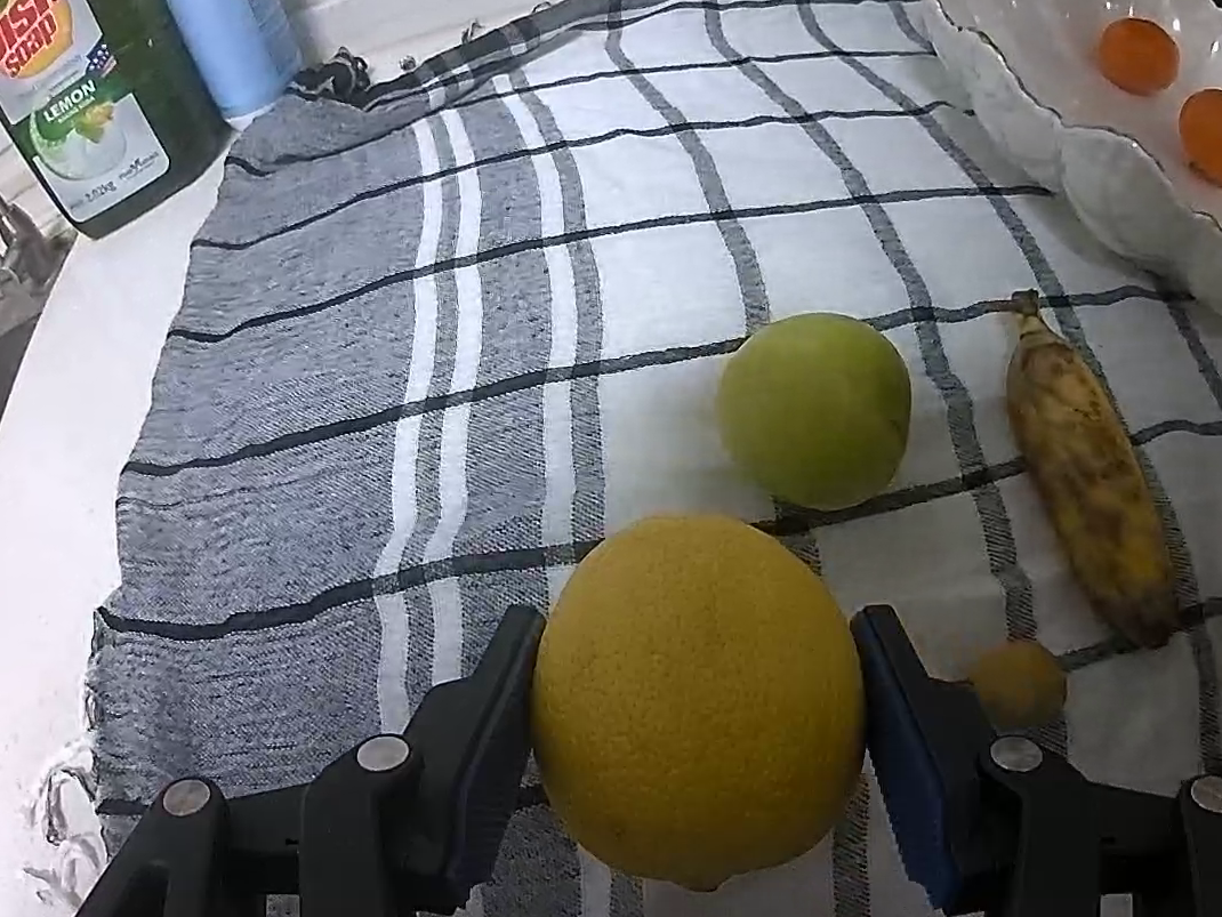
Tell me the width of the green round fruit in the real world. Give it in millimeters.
46 millimeters
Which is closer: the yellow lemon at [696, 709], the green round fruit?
the yellow lemon
